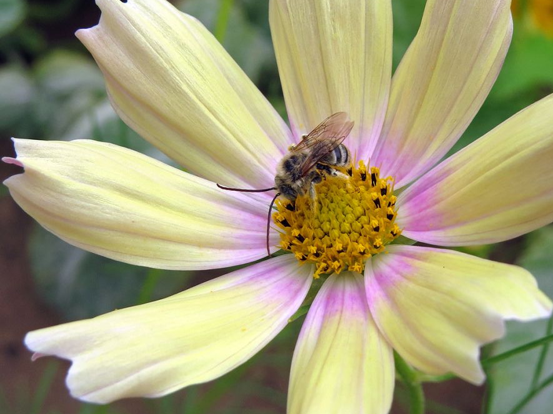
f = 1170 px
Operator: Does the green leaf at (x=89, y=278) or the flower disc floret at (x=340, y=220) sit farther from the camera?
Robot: The farther one is the green leaf.
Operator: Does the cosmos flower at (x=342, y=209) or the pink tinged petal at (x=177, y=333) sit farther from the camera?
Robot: The farther one is the cosmos flower.
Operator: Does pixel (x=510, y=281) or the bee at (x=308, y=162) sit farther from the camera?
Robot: The farther one is the bee at (x=308, y=162).
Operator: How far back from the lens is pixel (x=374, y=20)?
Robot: That's 14.4cm.
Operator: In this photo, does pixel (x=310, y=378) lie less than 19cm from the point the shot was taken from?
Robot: yes
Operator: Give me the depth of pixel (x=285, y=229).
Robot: Roughly 15.0cm from the viewpoint.
